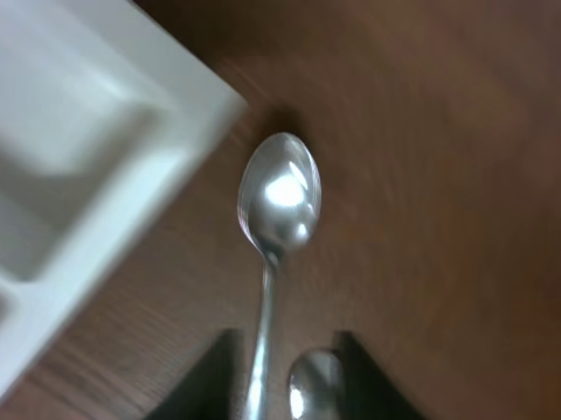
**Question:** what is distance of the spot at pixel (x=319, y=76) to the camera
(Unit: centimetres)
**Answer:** I'd say 21.5 cm.

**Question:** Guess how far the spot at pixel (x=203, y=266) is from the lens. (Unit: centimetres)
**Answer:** It's about 20.8 cm away.

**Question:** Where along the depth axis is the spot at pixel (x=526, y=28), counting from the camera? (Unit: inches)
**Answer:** Maybe 9.4 in.

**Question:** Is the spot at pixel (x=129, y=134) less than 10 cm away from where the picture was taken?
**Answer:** no

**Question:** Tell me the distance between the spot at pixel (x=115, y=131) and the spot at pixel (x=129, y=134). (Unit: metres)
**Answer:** Roughly 0.009 m in a straight line.

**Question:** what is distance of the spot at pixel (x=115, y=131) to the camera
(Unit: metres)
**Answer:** The depth is 0.191 m.

